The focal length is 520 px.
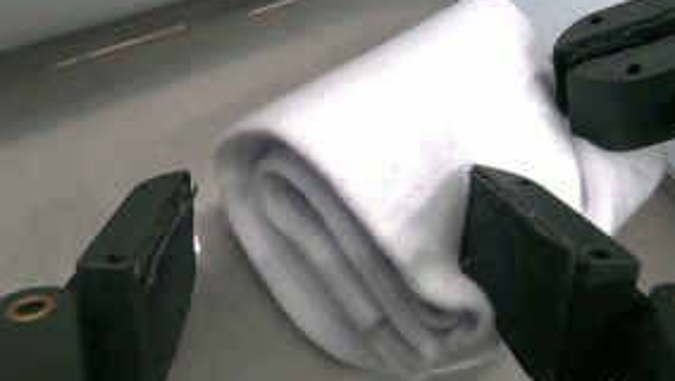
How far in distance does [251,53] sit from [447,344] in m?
0.100

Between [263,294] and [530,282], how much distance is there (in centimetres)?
6.3

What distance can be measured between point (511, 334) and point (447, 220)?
0.023 meters

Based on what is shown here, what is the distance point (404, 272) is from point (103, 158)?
0.078m

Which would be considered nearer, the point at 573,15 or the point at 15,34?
the point at 15,34

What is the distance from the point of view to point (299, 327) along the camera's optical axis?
0.379 feet

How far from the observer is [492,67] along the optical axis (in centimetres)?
11.6

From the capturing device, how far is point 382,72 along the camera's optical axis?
105 mm

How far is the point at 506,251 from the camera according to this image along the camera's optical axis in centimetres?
8.1

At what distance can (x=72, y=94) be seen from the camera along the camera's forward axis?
4.93 inches

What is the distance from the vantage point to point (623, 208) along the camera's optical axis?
116 mm

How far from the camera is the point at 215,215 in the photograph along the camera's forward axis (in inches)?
4.87

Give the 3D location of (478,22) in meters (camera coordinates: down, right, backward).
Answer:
(-0.039, 0.032, -0.124)

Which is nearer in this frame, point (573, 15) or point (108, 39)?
point (108, 39)

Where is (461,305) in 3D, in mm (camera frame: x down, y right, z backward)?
(19, 20, -89)

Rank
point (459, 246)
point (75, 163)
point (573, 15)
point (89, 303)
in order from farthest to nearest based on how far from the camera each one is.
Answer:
point (573, 15)
point (75, 163)
point (459, 246)
point (89, 303)

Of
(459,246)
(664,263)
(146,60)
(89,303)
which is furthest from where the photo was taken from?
(664,263)

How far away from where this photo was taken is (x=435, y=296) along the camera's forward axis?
8.8cm

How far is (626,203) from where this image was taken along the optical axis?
0.117m

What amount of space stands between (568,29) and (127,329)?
108 mm

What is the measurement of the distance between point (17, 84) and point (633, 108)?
0.142 meters

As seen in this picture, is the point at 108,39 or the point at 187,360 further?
the point at 108,39

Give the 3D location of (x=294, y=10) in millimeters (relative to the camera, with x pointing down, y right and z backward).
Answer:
(-59, -14, -167)
